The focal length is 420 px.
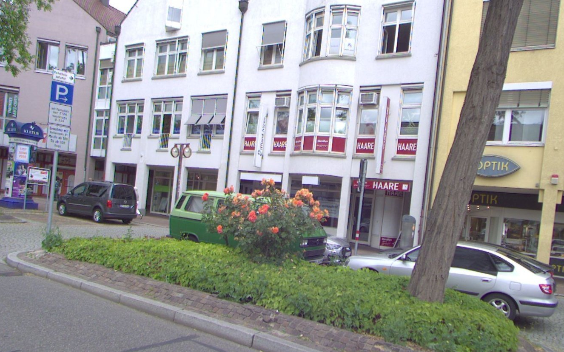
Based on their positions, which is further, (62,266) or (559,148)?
(559,148)

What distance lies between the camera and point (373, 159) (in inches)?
713

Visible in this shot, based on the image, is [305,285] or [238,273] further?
[238,273]

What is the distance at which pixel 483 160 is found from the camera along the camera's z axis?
5867 mm

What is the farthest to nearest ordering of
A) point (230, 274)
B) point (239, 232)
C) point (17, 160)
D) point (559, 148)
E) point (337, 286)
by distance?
point (17, 160), point (559, 148), point (239, 232), point (230, 274), point (337, 286)

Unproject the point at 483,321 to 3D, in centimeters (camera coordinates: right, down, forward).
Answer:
(257, 178, 514)

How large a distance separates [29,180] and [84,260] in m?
15.5

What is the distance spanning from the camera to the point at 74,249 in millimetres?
7922

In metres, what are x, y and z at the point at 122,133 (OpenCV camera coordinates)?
(-10.21, -2.57, 27.53)

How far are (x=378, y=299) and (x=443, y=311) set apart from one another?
0.83m

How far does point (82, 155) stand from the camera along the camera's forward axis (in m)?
30.5

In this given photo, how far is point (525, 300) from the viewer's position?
24.9 ft

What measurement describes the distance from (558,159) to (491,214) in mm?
4005

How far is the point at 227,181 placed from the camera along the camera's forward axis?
72.2 ft

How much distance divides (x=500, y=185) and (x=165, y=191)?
2055cm

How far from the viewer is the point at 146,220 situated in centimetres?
2253

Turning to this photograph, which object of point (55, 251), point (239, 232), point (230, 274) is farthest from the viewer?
point (55, 251)

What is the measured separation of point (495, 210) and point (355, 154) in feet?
20.9

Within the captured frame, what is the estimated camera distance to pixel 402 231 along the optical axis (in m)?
17.4

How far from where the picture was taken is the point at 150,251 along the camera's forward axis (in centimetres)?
762

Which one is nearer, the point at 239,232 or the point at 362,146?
the point at 239,232

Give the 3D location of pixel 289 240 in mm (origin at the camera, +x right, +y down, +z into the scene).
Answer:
(126, 1073, 7186)

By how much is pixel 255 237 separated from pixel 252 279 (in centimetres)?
111
